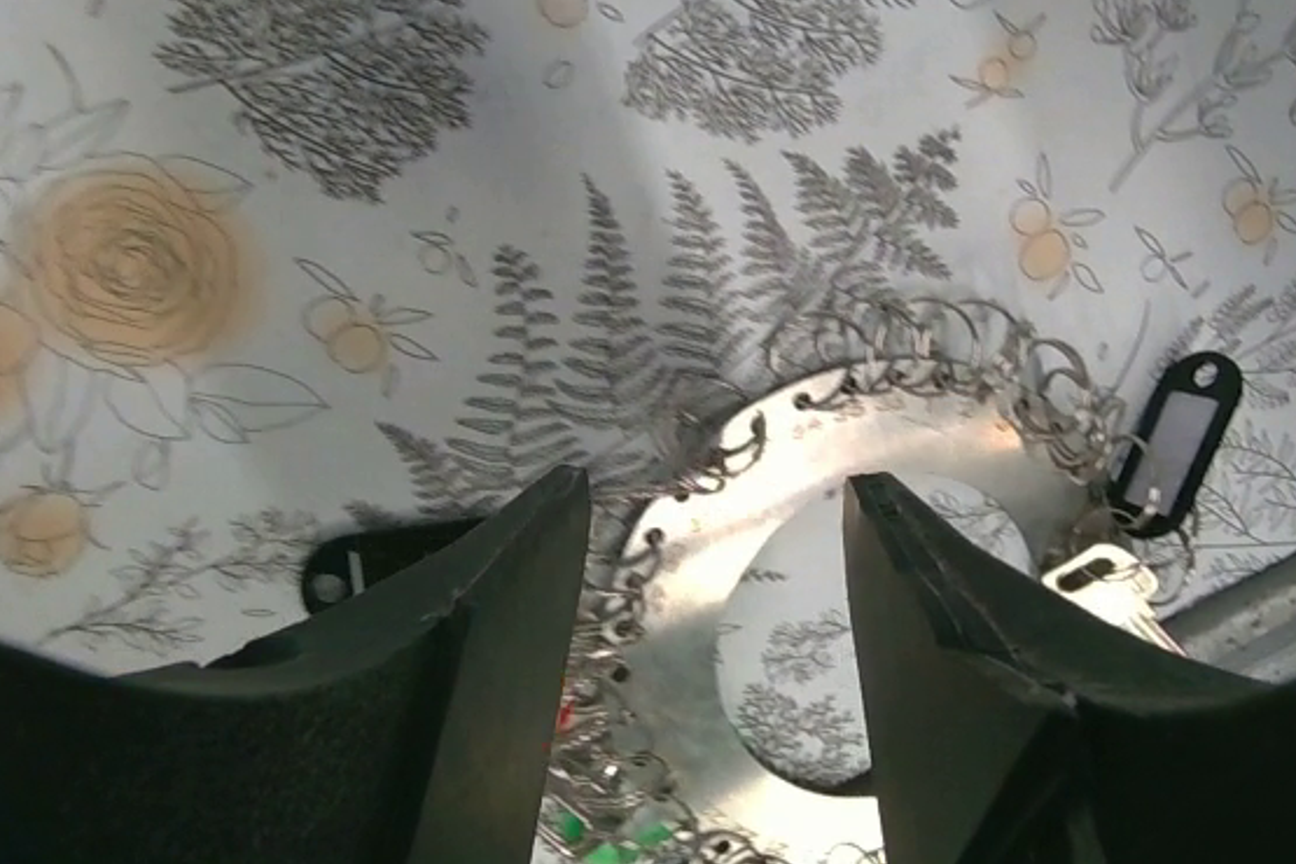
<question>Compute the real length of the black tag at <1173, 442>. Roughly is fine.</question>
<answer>roughly 5 cm</answer>
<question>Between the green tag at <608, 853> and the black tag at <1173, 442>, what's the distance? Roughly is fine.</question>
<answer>roughly 17 cm</answer>
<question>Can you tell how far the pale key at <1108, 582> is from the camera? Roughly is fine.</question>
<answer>roughly 22 cm</answer>
